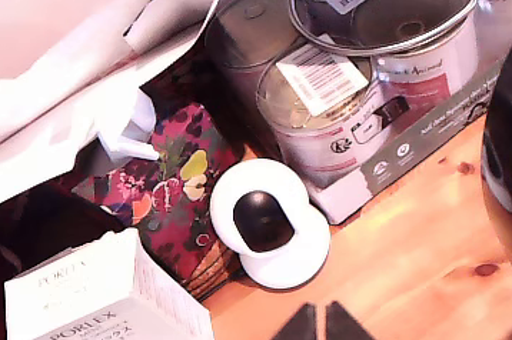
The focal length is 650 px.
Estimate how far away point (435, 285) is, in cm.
55.3
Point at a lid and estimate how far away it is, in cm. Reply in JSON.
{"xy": [252, 32], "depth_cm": 62.8}
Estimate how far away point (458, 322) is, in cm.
52.7
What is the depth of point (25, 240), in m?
0.550
